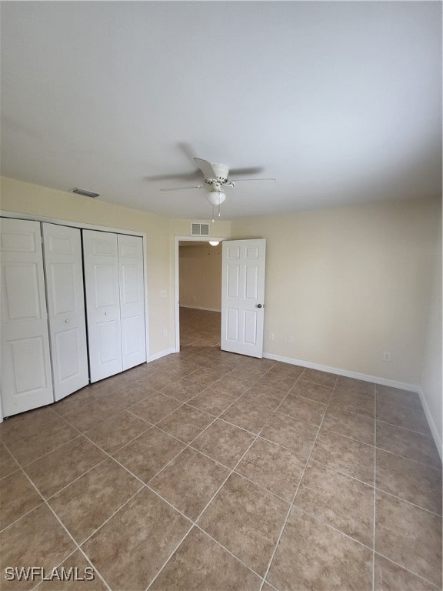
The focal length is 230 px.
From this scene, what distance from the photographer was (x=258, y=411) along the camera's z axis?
8.61 ft

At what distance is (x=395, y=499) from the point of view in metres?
1.64

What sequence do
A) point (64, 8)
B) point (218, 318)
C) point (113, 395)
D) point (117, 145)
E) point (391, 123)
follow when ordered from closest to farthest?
1. point (64, 8)
2. point (391, 123)
3. point (117, 145)
4. point (113, 395)
5. point (218, 318)

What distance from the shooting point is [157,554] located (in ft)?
4.29

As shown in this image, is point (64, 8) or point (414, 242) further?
point (414, 242)

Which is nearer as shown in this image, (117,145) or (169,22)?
(169,22)

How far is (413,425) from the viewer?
2418 mm

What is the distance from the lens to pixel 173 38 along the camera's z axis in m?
0.93

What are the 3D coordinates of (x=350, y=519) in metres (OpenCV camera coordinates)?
(0.84, 1.46, 1.51)

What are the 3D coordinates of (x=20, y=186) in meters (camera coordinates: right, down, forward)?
(-2.09, -1.13, 2.41)

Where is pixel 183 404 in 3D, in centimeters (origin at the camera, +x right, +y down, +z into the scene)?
(-45, 129, 274)

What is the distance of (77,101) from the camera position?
1273 millimetres

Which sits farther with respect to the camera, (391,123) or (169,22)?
(391,123)

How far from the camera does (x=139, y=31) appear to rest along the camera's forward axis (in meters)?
0.90

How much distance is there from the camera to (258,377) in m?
3.44

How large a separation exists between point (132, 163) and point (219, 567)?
282 cm

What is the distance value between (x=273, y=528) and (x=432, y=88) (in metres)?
2.58

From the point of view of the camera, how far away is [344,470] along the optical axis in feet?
6.13

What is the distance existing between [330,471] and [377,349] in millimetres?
2005

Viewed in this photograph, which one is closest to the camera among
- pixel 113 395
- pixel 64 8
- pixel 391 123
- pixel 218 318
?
pixel 64 8

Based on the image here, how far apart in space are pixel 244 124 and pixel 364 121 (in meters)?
0.72

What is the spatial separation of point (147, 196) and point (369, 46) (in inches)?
97.5

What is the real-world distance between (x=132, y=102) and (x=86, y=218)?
6.87 ft
